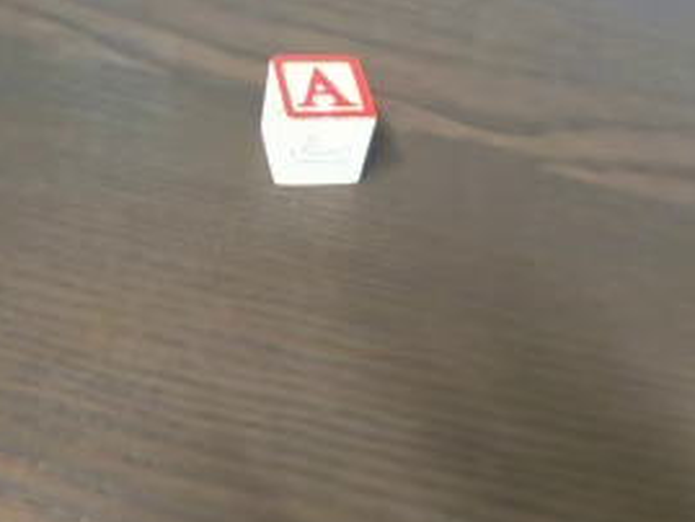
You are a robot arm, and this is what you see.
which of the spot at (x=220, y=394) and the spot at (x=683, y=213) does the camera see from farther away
spot at (x=683, y=213)
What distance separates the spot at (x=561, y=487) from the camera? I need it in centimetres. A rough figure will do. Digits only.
23
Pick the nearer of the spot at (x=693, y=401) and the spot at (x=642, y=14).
spot at (x=693, y=401)
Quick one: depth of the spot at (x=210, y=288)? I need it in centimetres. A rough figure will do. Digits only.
25
